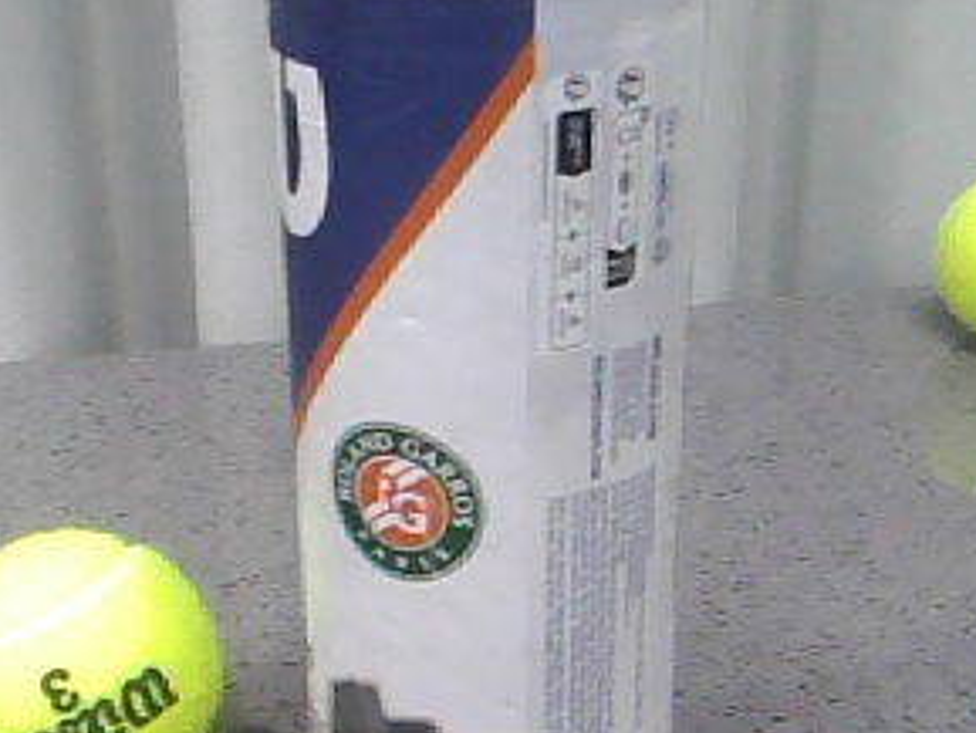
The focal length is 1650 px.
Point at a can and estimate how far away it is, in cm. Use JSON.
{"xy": [488, 32], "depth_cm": 24.2}
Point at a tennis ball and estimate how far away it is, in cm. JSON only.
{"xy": [72, 663], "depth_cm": 35.7}
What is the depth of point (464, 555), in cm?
28.5
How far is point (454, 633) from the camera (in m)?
0.292
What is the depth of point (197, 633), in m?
0.376
